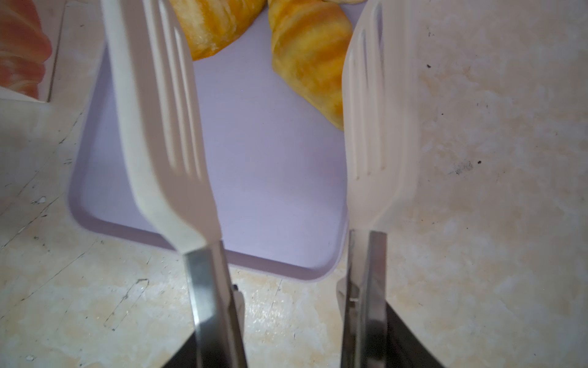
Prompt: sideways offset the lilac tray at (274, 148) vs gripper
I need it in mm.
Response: It's 21 millimetres left.

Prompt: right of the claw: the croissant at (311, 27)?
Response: yes

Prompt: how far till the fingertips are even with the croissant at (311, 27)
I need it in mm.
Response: I'd say 145 millimetres.

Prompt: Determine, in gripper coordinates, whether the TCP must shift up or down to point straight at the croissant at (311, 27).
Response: You'd move up.

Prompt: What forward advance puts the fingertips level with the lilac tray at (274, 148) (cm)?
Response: 14.1 centimetres more.

